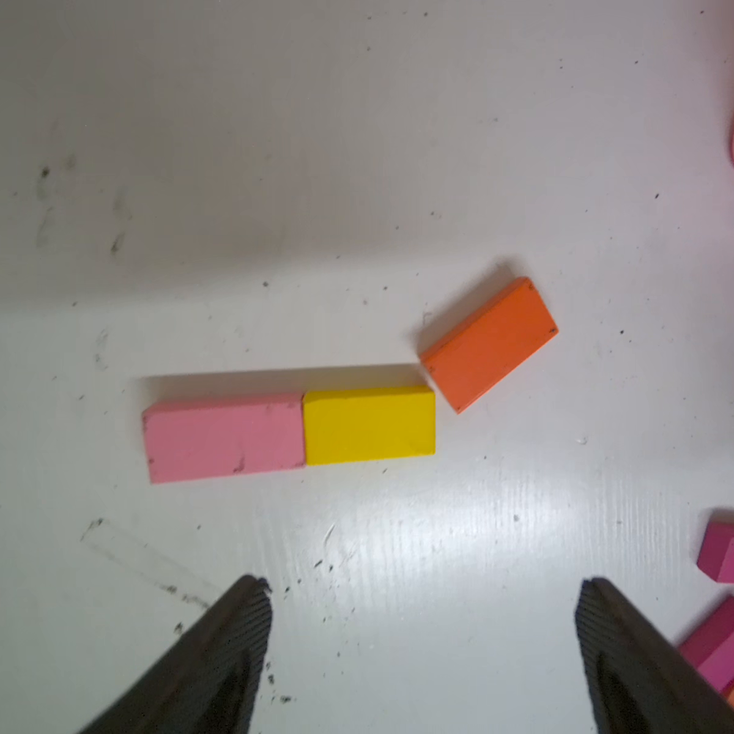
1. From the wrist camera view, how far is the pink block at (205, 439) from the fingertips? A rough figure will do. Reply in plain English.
Approximately 4 inches.
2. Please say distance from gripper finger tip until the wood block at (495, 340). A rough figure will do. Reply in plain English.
Something like 4 inches.
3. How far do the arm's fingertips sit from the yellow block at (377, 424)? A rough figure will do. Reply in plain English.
The gap is 4 inches.
